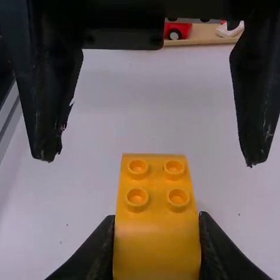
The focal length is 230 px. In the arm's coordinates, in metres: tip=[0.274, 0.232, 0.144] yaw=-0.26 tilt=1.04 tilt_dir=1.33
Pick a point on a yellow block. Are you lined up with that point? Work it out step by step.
Yellow block: pixel (157, 248)
Going straight down, the gripper lands at: (157, 226)
Offset right in the image ≈ 0.000 m
Offset up in the image ≈ -0.009 m
Image right, in the arm's axes = (cos(yaw), sin(yaw)) = (cos(-0.26), sin(-0.26)) = (0.966, -0.257)
Image up, in the arm's axes = (-sin(yaw), cos(yaw)) = (0.257, 0.966)
Move = offset right · image right + offset up · image up = 0.000 · (0.966, -0.257) + (-0.009) · (0.257, 0.966) = (-0.002, -0.009) m
New position = tip + move = (0.274, 0.232) + (-0.002, -0.009) = (0.272, 0.223) m
Distance to move = √((-0.002)² + (-0.009)²) = 0.009 m
Lined up (within 0.02 m)? 0.009 < 0.02, so yes
